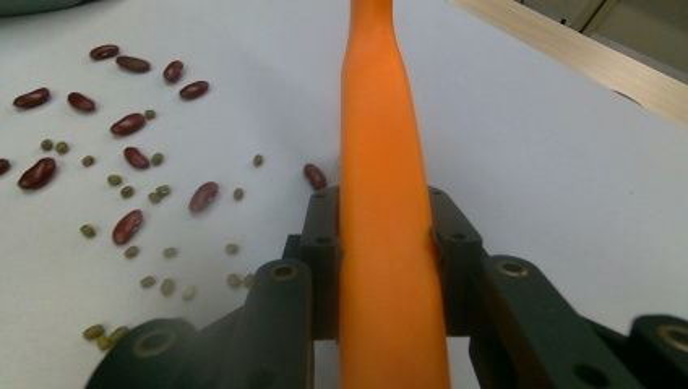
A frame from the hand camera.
The hand brush at x=382, y=120 is how far from the camera, in inches? No need to be exact. Spell it out.
Answer:
three inches
How far away from the viewer does the spot at x=323, y=310 sit, in inches? No need to be exact. Spell it out.
Answer:
three inches
4.9 inches — is the spot at x=223, y=183 closer than that to the camera?
Answer:
no
